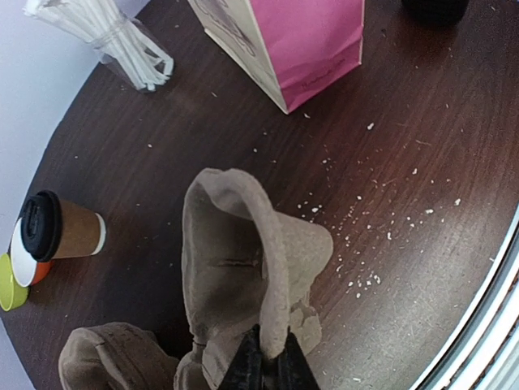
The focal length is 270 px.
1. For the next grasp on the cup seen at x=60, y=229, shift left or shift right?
Left.
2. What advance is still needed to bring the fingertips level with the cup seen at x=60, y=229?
147mm.
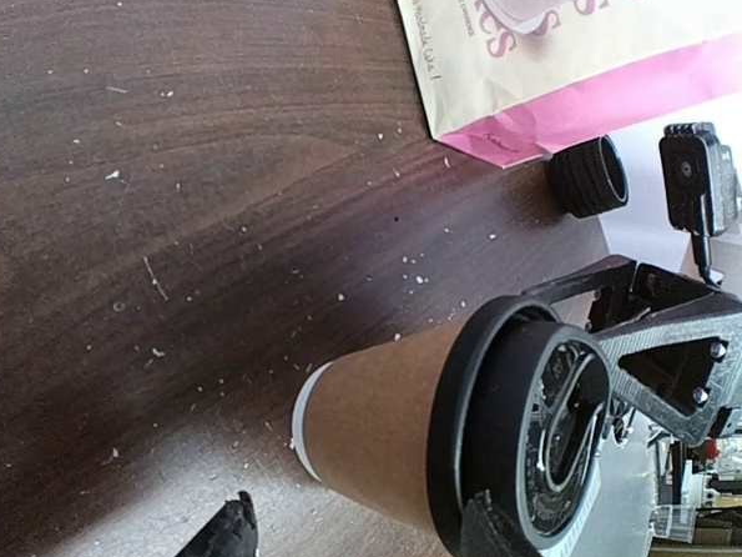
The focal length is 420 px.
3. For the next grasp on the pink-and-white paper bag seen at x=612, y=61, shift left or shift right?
Right.
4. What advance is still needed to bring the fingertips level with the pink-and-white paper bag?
162mm.
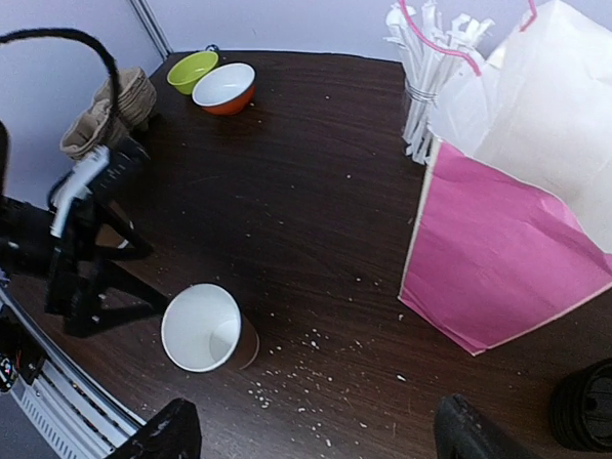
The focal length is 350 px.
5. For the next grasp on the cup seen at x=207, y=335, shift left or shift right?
Left.
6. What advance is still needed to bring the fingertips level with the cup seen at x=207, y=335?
240mm.
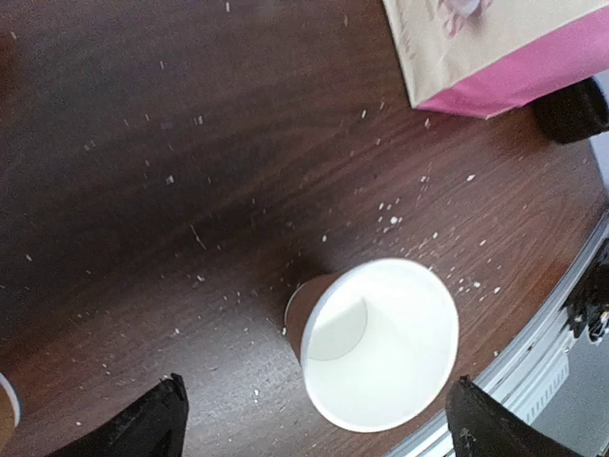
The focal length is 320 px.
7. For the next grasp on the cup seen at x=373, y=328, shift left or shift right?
Right.
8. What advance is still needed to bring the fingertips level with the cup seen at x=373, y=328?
112mm.
